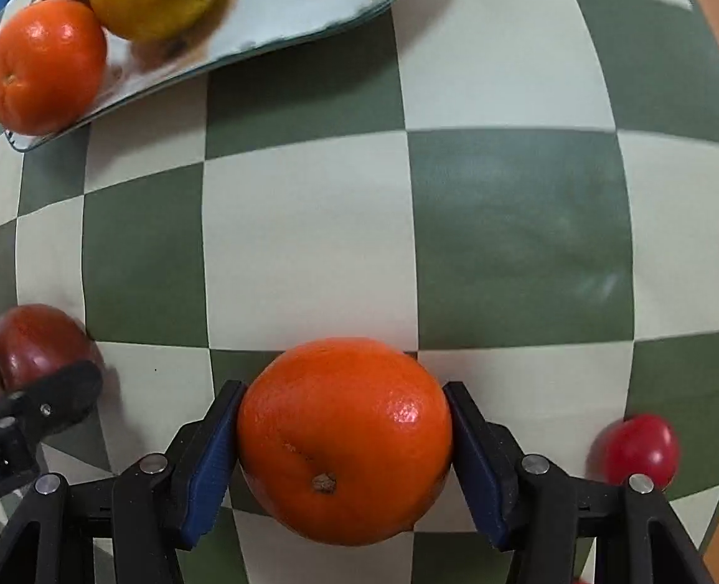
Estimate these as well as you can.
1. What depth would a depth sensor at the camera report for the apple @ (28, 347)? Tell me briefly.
The depth is 10.2 cm.
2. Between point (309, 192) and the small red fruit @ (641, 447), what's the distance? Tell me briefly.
It comes to 14.8 cm.
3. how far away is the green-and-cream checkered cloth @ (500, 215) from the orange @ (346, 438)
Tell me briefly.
They're about 8.6 cm apart.
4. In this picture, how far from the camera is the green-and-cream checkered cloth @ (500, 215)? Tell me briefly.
Around 12.0 cm.
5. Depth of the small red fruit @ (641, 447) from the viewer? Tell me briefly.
Maybe 9.5 cm.
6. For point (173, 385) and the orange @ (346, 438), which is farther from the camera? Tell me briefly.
I'd go with point (173, 385).
